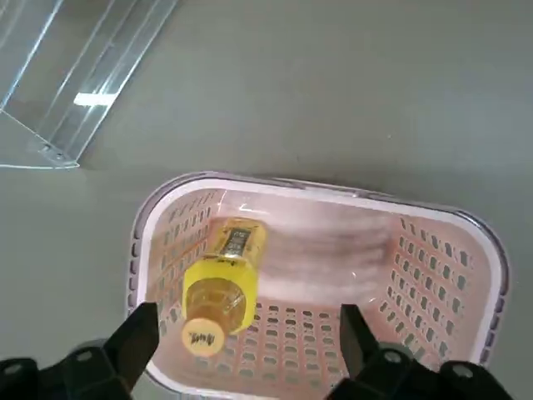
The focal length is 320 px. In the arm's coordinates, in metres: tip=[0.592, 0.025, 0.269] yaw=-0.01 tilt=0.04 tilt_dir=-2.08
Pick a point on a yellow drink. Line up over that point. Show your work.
Yellow drink: at (221, 279)
Going straight down, the gripper lands at: (268, 211)
Offset right in the image ≈ -0.032 m
Offset up in the image ≈ -0.022 m
Image right, in the arm's axes = (cos(yaw), sin(yaw)) = (cos(-0.01), sin(-0.01)) = (1.000, -0.010)
Image up, in the arm's axes = (-sin(yaw), cos(yaw)) = (0.010, 1.000)
Move = offset right * image right + offset up * image up = -0.032 * (1.000, -0.010) + (-0.022) * (0.010, 1.000) = (-0.032, -0.022) m
Target = tip + move = (0.592, 0.025) + (-0.032, -0.022) = (0.560, 0.003) m
Distance to move = sqrt((-0.032)^2 + (-0.022)^2) = 0.039 m
Lined up before the move (within 0.02 m)? 0.039 >= 0.02, so no
